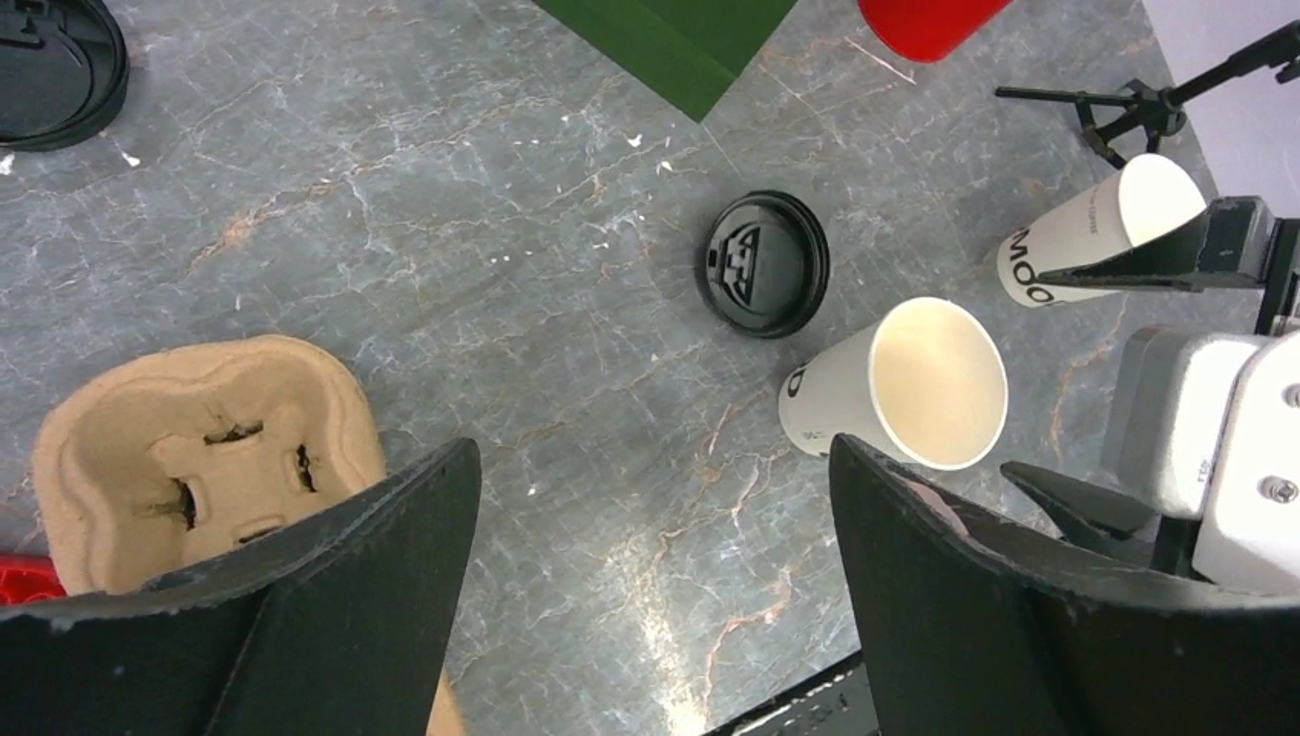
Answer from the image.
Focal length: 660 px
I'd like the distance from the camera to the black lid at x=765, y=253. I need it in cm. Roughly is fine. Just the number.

43

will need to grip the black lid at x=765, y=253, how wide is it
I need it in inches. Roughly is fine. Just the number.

3

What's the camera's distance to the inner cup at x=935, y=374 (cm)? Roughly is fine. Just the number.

38

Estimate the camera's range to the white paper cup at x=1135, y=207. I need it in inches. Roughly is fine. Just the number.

16

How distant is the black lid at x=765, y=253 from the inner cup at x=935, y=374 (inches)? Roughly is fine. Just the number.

5

